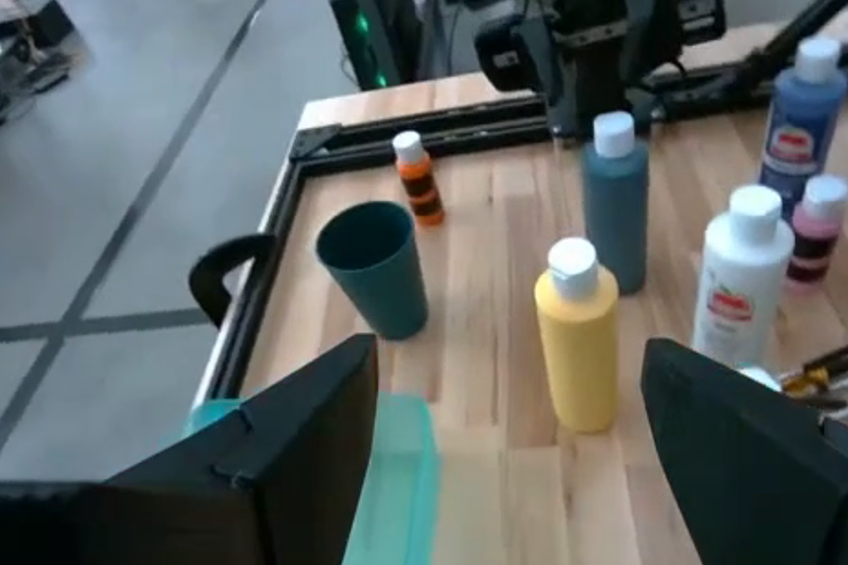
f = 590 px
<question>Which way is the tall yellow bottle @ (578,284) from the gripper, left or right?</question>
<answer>Right.</answer>
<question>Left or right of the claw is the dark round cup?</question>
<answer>Left.</answer>
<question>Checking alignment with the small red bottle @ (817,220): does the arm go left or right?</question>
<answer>Right.</answer>
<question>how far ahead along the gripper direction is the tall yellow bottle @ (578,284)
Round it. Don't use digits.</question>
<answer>Twenty-one centimetres.</answer>
